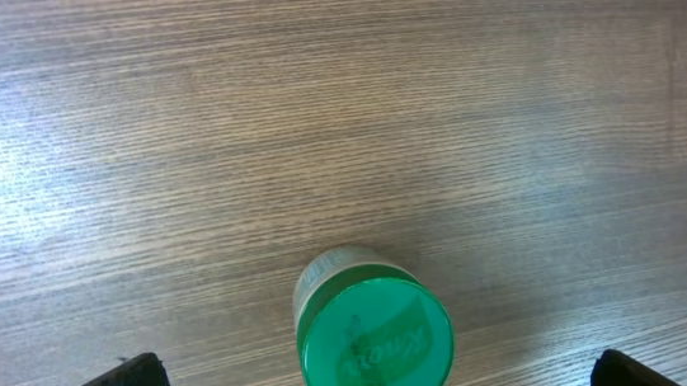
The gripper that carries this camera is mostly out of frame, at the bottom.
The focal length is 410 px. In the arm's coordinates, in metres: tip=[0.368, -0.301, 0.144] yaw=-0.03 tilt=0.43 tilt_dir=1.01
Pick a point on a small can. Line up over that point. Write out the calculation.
Small can: at (371, 318)
Going straight down, the gripper lands at: (338, 298)
Gap right in the picture ≈ 0.014 m
Gap up in the picture ≈ -0.009 m
Picture right, in the arm's axes = (cos(yaw), sin(yaw)) = (cos(-0.03), sin(-0.03)) = (1.000, -0.030)
Picture up, in the arm's axes = (-sin(yaw), cos(yaw)) = (0.030, 1.000)
Move = gap right × picture right + gap up × picture up = 0.014 × (1.000, -0.030) + (-0.009) × (0.030, 1.000) = (0.014, -0.009) m
Target = tip + move = (0.368, -0.301) + (0.014, -0.009) = (0.382, -0.310) m
Distance to move = √(0.014² + (-0.009)²) = 0.017 m
Lined up before the move (within 0.02 m)? 0.017 < 0.02, so yes
